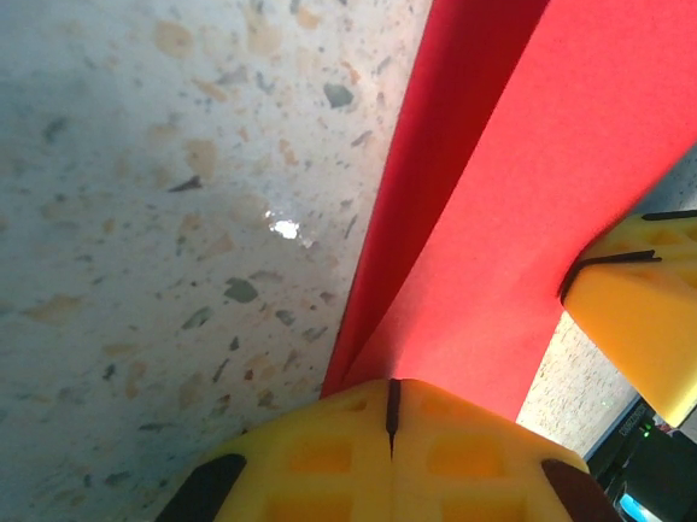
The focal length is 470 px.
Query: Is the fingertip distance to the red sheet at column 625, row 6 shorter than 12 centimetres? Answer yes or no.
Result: yes
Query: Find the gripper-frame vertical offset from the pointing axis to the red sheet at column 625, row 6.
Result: 7.1 centimetres up
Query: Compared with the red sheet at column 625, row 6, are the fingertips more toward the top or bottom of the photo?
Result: bottom
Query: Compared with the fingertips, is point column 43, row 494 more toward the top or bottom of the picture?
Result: bottom
